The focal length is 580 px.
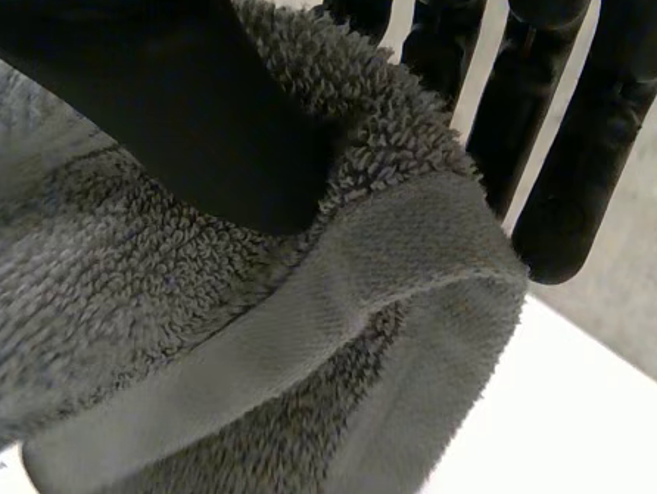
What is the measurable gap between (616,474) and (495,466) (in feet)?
0.368

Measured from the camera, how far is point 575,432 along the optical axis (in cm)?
40.5

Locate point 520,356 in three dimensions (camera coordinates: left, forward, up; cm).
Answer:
(-16.0, 47.0, -9.1)

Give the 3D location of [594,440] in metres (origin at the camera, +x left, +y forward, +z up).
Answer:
(-0.194, 0.406, -0.141)

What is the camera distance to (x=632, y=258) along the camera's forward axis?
21.75 inches

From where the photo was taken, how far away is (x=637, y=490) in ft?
1.230

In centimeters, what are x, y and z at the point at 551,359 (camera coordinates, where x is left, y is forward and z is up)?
(-19.4, 49.0, -9.7)

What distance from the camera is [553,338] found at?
1.731 ft

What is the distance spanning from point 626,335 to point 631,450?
0.179 metres

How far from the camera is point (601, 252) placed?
566mm

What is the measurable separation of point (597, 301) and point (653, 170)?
0.140m

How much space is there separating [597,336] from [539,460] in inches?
10.57

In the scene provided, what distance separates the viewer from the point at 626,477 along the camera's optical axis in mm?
383

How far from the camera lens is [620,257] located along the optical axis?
1.830 ft

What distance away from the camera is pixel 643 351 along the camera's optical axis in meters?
0.561

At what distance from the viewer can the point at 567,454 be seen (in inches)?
14.85
